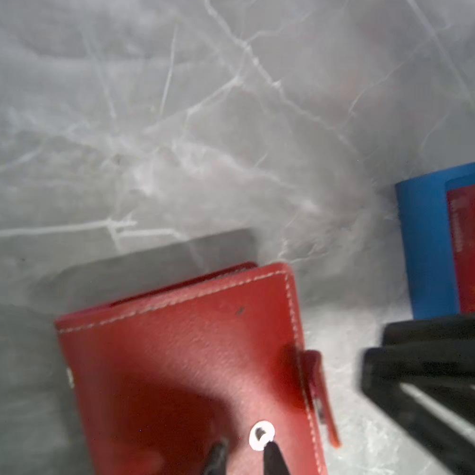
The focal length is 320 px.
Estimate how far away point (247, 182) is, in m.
0.13
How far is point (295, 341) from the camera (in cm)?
11.3
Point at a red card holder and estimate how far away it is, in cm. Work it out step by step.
Pixel: (184, 358)
Edges: (88, 449), (311, 398)
Size in pixels = √((311 − 88)² + (449 − 398)²) = 229 px
Real size ≈ 7.2 cm
Depth = focal length × real size ÷ size in pixels = 320 × 7.2 ÷ 229 = 10.1 cm
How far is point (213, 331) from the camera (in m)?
0.10
